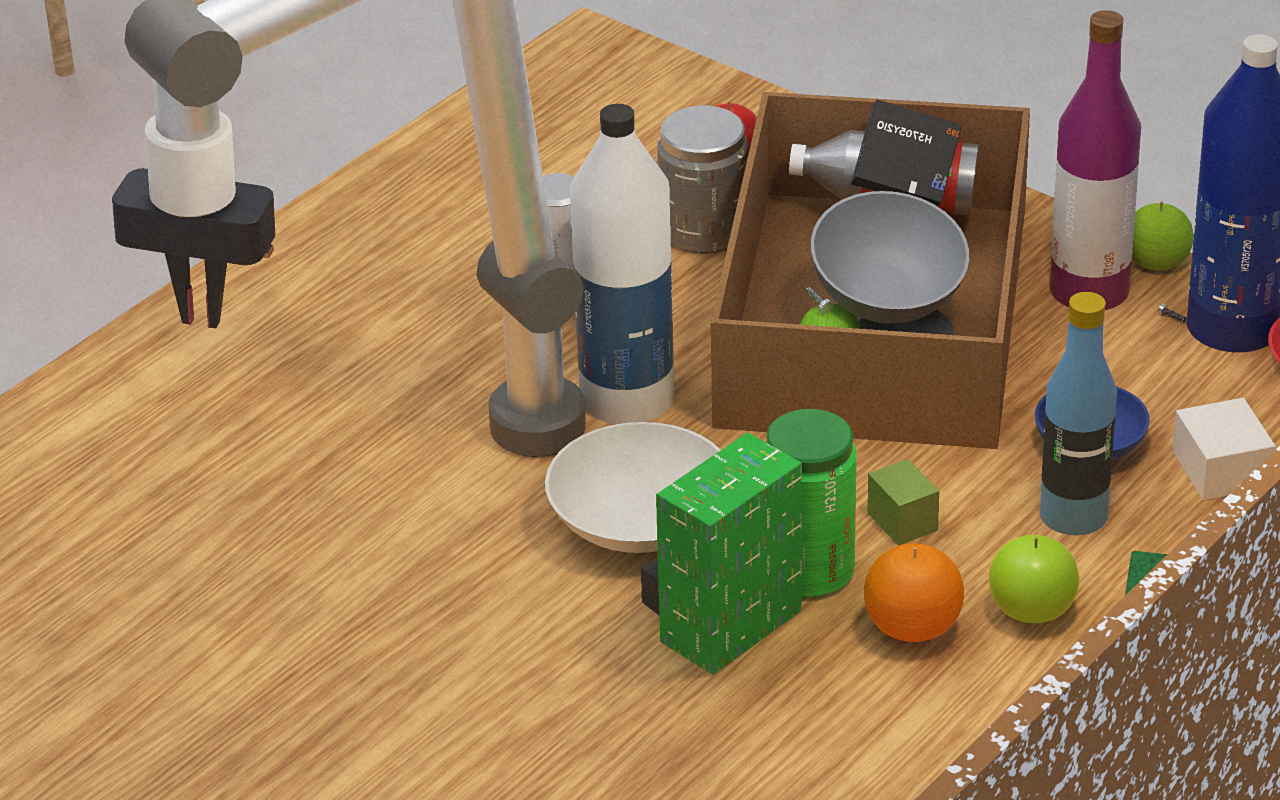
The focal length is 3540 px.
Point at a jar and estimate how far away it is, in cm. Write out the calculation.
Pixel: (822, 494)
Edge pixels: (802, 409), (844, 584)
Size in the image = √((844 − 802)² + (584 − 409)²) = 180 px
Actual size ≈ 16.1 cm
Depth = focal length × actual size / size in the image = 3540 × 16.1 / 180 = 316.6 cm
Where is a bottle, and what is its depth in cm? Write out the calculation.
Pixel: (623, 276)
Edge pixels: (573, 265), (670, 261)
Size in the image = √((670 − 573)² + (265 − 261)²) = 97 px
Actual size ≈ 8.6 cm
Depth = focal length × actual size / size in the image = 3540 × 8.6 / 97 = 313.9 cm
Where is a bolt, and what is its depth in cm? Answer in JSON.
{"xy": [822, 303], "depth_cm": 325.0}
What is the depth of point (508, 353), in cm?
317.0
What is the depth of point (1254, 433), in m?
3.132
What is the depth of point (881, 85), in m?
4.996
